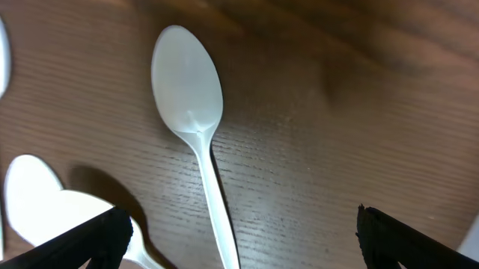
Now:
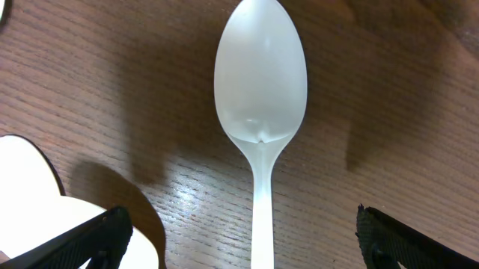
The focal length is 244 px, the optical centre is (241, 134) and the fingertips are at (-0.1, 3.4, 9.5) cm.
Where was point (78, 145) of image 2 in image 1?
[71, 154]
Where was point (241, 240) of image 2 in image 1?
[203, 211]
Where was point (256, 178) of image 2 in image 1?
[201, 160]
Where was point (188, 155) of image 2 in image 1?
[150, 149]
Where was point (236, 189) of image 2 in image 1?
[191, 170]
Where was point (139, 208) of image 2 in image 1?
[123, 196]
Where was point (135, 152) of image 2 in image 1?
[112, 154]
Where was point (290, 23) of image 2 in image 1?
[199, 43]
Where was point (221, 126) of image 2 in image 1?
[166, 125]
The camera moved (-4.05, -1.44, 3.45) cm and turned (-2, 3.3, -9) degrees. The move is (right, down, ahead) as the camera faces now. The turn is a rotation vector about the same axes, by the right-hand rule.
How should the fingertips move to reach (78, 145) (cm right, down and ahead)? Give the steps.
Same point in image 1: (71, 154)
Lens distortion: small
Corrected for the turn = (71, 154) rotated by (2, -3.3, 9) degrees = (49, 117)
Disparity in x = 49 - 78 = -29 px
Pixels from centre = 49 - 241 = -192 px
Depth = (focal length * move right - pixels from centre * move ahead) / disparity = (244 * (-4.05) - (-192) * 3.45) / (-29) = (-988.2 - (-662.4)) / (-29) = -325.8 / (-29) = 11.2 cm
Right of the camera = (x - centre x) * depth / focal length = (78 - 241) * 11.2 / 244 = -7.5 cm
Down from the camera = (y - centre y) * depth / focal length = (145 - 134) * 11.2 / 244 = 0.5 cm
From the fingertips = (right, down, depth) - fingertips = (-7.5, 0.5, 11.2) - (-0.1, 3.4, 9.5) = (-7.4, -2.9, 1.7) cm
Would the fingertips close on that exact spot? no
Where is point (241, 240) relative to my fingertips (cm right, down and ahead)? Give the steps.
Same point in image 1: (203, 211)
Lens distortion: small
Corrected for the turn = (203, 211) rotated by (2, -3.3, 9) degrees = (178, 195)
Disparity in x = 178 - 241 = -63 px
Pixels from centre = 178 - 241 = -63 px
Depth = (focal length * move right - pixels from centre * move ahead) / disparity = (244 * (-4.05) - (-63) * 3.45) / (-63) = (-988.2 - (-217.35)) / (-63) = -770.85 / (-63) = 12.2 cm
Right of the camera = (x - centre x) * depth / focal length = (241 - 241) * 12.2 / 244 = 0.0 cm
Down from the camera = (y - centre y) * depth / focal length = (240 - 134) * 12.2 / 244 = 5.3 cm
From the fingertips = (right, down, depth) - fingertips = (0.0, 5.3, 12.2) - (-0.1, 3.4, 9.5) = (0.1, 1.9, 2.7) cm
Would the fingertips close on that exact spot? no
